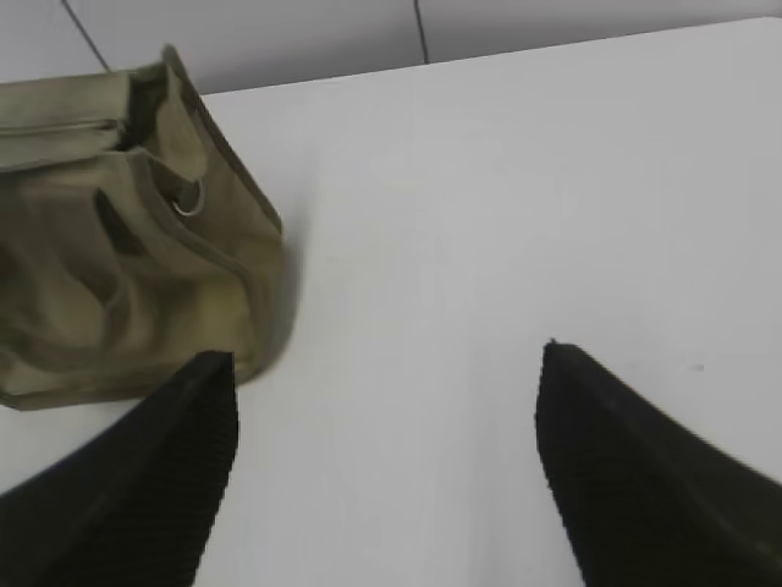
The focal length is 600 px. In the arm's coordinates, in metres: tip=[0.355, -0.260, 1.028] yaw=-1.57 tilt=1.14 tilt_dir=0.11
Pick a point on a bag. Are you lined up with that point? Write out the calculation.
Bag: at (111, 245)
Going straight down, the gripper lands: below the picture
Gap right in the picture ≈ -0.191 m
Gap up in the picture ≈ 0.188 m
Picture right, in the arm's axes = (cos(yaw), sin(yaw)) = (cos(-1.57), sin(-1.57)) = (0.001, -1.000)
Picture up, in the arm's axes = (-sin(yaw), cos(yaw)) = (1.000, 0.001)
Move = gap right * picture right + gap up * picture up = -0.191 * (0.001, -1.000) + 0.188 * (1.000, 0.001) = (0.188, 0.191) m
New position = tip + move = (0.355, -0.260) + (0.188, 0.191) = (0.543, -0.069) m
Length of the move = sqrt(0.188^2 + 0.191^2) = 0.268 m
Lined up (within 0.02 m)? 0.268 >= 0.02, so no
